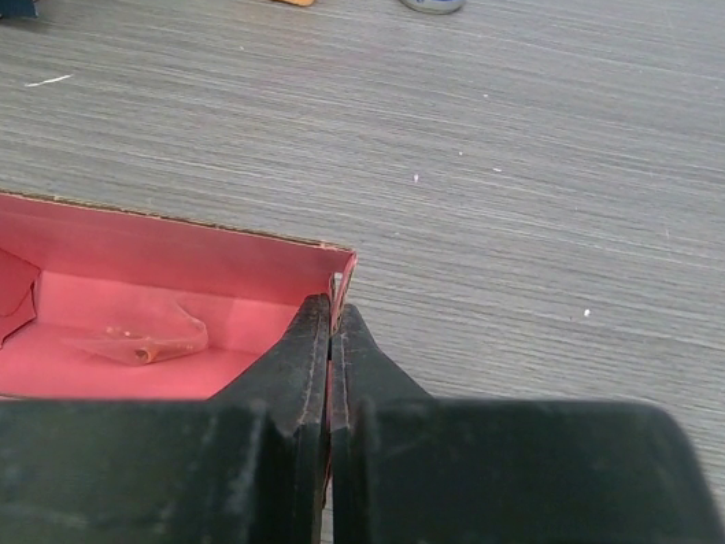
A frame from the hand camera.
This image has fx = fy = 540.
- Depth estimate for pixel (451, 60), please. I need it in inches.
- approx. 13.6 in
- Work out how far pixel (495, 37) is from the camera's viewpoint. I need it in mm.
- approx. 366 mm
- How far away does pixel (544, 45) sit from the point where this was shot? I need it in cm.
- approx. 36.7 cm
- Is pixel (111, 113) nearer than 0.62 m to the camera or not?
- yes
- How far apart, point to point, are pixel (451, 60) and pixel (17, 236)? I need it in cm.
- approx. 27.9 cm
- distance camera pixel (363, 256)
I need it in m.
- approx. 0.248 m
